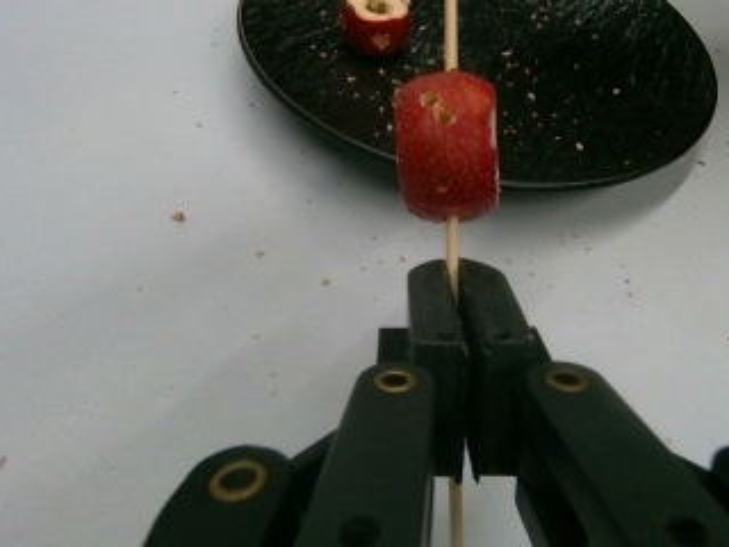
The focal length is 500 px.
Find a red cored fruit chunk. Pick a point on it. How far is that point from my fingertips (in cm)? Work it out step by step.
Where the fingertips would meet: pixel (443, 306), depth ≈ 11.4 cm
Red cored fruit chunk: pixel (445, 99), depth ≈ 7.9 cm
Forward = object depth − fingertip depth = 7.9 − 11.4 = -3.5 cm
Right of the fingertips ≈ -0.3 cm
Down from the fingertips ≈ -3.6 cm
Total distance = √(forward² + right² + down²) = √((-3.5)² + (-0.3)² + (-3.6)²) = 5.0 cm
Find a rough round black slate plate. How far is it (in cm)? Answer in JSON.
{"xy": [598, 64], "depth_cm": 22.9}
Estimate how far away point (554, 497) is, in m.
0.07
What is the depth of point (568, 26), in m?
0.25
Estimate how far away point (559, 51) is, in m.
0.23
